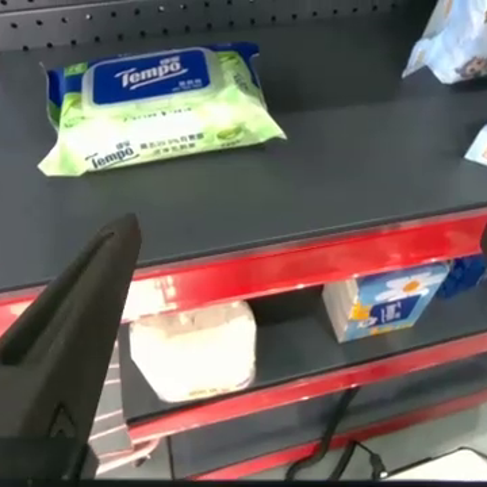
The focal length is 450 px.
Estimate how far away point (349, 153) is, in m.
0.412
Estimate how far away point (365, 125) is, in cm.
43.3
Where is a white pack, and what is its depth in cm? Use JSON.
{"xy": [194, 352], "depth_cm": 58.0}
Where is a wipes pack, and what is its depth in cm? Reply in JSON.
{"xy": [160, 108], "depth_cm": 36.0}
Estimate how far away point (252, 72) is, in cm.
41.4
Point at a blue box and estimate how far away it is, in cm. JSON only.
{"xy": [390, 299], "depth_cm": 64.1}
